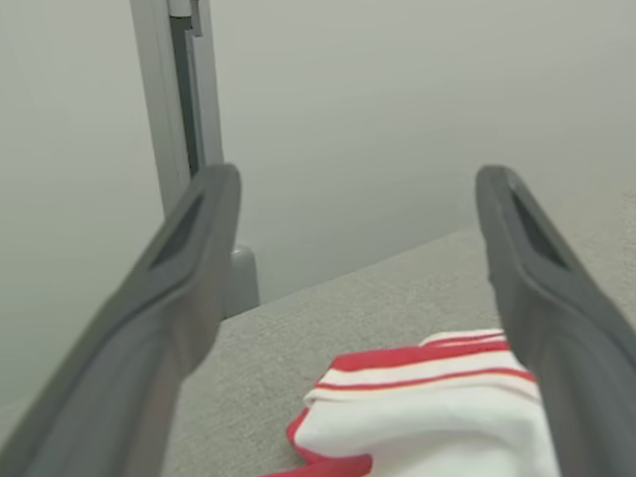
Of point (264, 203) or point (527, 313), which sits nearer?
point (527, 313)

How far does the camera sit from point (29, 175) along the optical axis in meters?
0.535

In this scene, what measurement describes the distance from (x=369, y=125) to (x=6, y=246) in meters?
0.360

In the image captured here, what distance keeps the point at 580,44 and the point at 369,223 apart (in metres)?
0.353

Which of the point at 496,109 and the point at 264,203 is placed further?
the point at 496,109

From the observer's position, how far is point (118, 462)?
2.63 inches

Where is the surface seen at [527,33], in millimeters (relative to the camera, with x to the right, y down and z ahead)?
(250, -242, 693)

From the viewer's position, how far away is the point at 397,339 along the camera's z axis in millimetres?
350

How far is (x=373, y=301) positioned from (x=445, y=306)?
0.045 m

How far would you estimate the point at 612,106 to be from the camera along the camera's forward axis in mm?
807

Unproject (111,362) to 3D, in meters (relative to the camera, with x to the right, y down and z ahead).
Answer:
(-0.022, 0.013, 0.073)

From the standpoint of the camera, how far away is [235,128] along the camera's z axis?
59.8 cm

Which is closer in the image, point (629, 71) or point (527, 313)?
point (527, 313)

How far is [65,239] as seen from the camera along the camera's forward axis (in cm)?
57.6

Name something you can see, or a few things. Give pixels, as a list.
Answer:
- garment (428, 463)

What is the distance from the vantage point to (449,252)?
43.8 cm

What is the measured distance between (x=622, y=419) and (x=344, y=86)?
1.926ft

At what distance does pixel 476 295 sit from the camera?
38.0 cm
